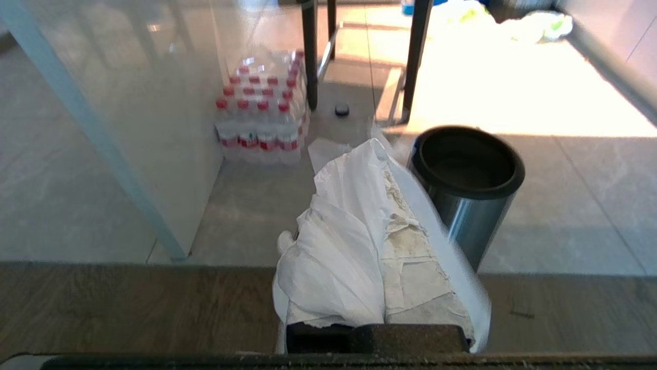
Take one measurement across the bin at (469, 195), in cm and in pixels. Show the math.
Actual size ≈ 20.4 cm
Endpoints: (408, 163), (505, 214)
Size in the image = √((505 − 408)² + (214 − 163)²) = 110 px
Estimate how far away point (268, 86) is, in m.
1.031
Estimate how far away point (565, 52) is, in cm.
161.4
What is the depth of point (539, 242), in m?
0.871
